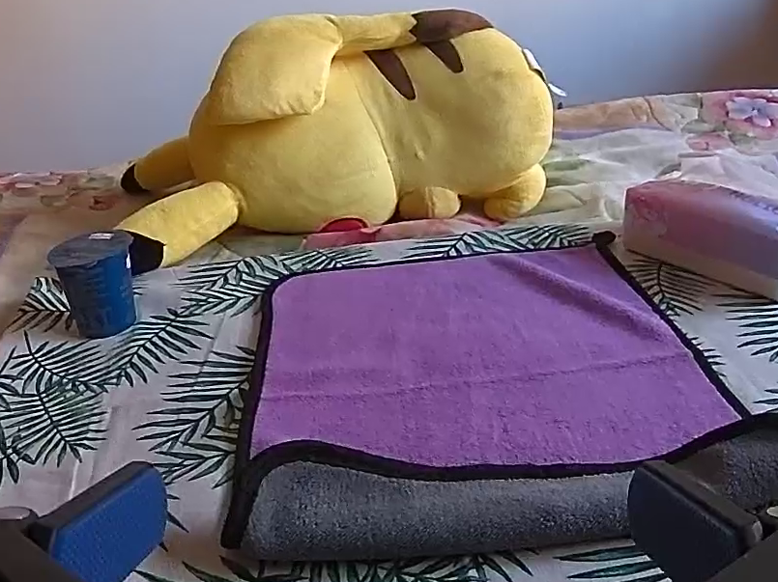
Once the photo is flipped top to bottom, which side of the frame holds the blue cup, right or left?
left

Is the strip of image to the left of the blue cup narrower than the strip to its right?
yes

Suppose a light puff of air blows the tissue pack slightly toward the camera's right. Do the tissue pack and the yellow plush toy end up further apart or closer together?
further apart

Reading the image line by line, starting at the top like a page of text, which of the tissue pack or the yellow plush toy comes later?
the tissue pack

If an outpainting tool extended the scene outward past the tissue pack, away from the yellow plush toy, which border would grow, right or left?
right

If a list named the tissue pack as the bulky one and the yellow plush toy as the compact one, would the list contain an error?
yes

